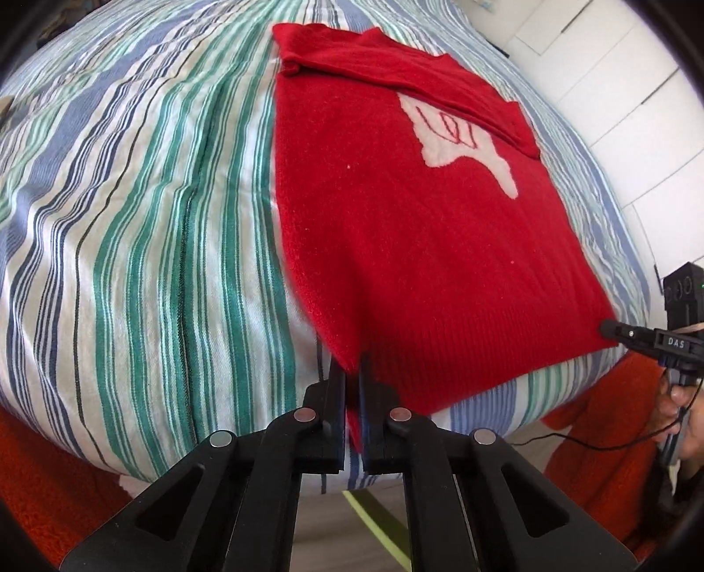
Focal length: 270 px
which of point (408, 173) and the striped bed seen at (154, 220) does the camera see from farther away Point (408, 173).
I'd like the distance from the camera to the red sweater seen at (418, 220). Around 15.5 cm.
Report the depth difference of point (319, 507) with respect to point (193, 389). Point (319, 507) sits 46.0 cm further back.
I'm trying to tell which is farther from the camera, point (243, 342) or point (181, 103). It's point (181, 103).
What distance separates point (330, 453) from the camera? 6.3 cm, roughly.
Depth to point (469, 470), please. It's about 5.7 cm away.
